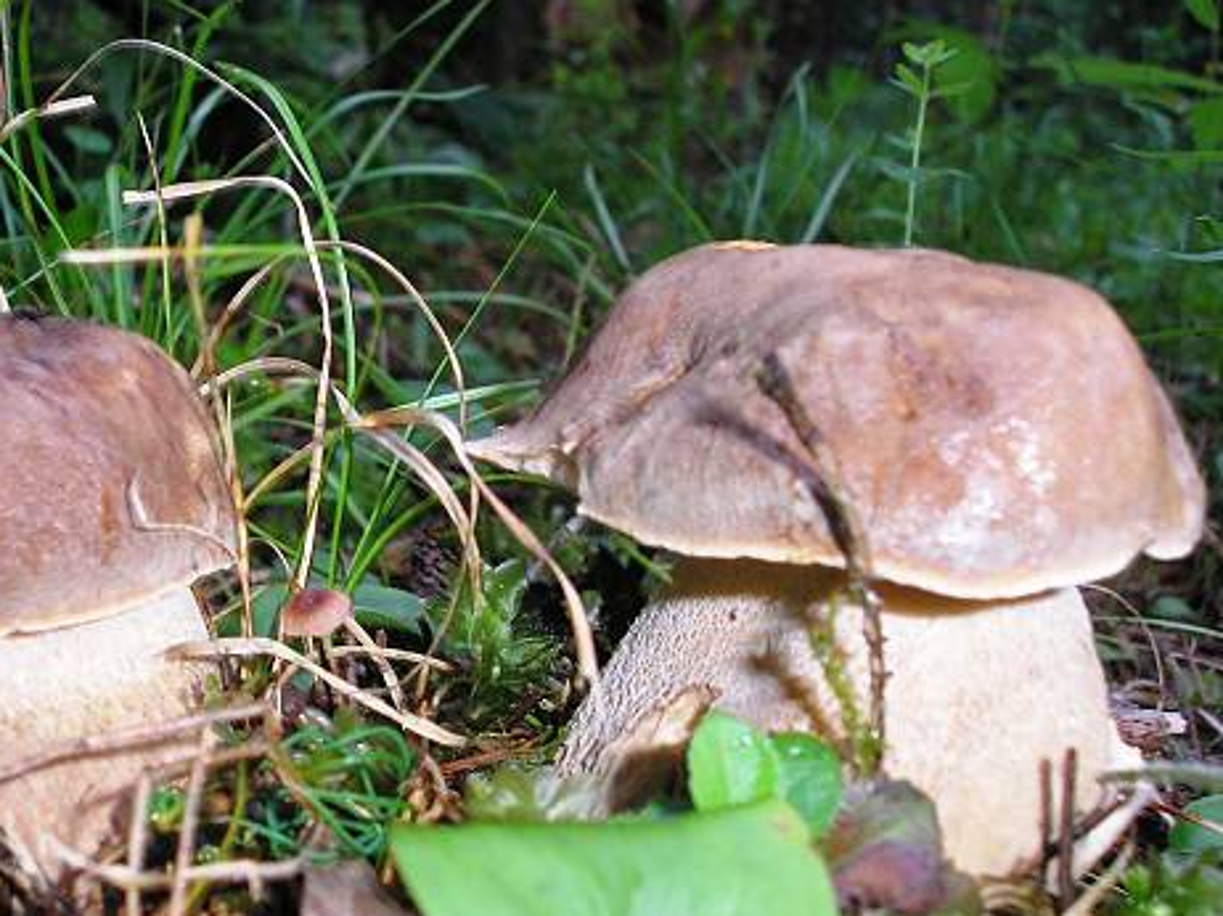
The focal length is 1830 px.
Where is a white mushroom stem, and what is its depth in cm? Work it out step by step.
Location: (935, 692)
Edges: (612, 660), (1110, 724)
Apparent span = √((1110 − 612)² + (724 − 660)²) = 502 px
Real span ≈ 8.2 cm
Distance from the camera = focal length × real span / apparent span = 1830 × 8.2 / 502 = 29.9 cm
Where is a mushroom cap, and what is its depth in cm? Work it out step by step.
Location: (893, 409)
Edges: (469, 446), (1189, 451)
Apparent span = √((1189 − 469)² + (451 − 446)²) = 720 px
Real span ≈ 10.9 cm
Distance from the camera = focal length × real span / apparent span = 1830 × 10.9 / 720 = 27.7 cm
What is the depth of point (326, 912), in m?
0.27
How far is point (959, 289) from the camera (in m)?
0.28
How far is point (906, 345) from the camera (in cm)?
27.6
